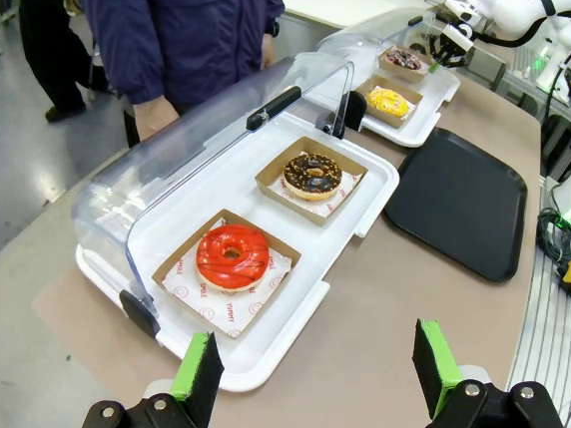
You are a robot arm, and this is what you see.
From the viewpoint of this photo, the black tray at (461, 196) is 624 millimetres away.
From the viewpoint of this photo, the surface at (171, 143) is 373 millimetres away.
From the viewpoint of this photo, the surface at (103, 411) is 85 millimetres away.
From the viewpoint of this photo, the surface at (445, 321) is 455 millimetres away.
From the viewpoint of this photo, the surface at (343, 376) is 397 millimetres away.
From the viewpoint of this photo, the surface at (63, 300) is 418 millimetres away.
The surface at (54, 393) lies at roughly 974 millimetres from the camera.
